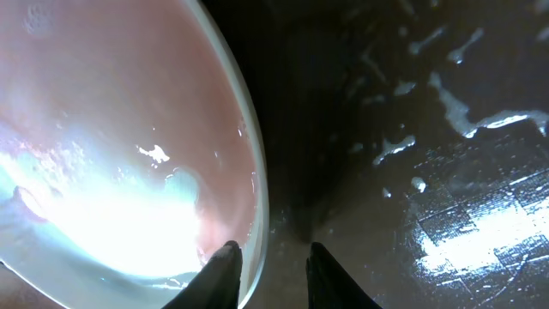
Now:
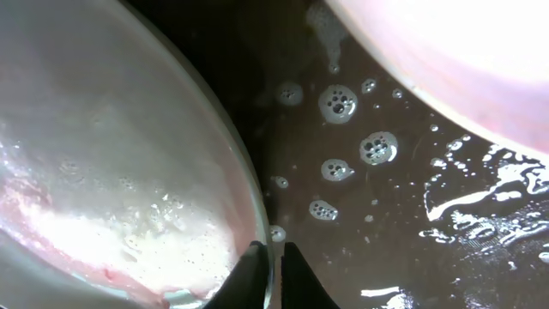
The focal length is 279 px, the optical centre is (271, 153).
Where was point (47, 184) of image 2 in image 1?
out of view
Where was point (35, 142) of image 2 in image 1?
out of view
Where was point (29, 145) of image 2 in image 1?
out of view
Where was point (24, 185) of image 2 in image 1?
out of view
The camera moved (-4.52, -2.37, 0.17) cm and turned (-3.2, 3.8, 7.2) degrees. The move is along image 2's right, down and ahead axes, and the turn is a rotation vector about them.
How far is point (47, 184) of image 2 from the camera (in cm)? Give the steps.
In image 1: out of view, so can't triangulate
Depth ~ 11.4 cm
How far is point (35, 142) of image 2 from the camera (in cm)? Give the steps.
In image 1: out of view, so can't triangulate
Depth ~ 10.5 cm
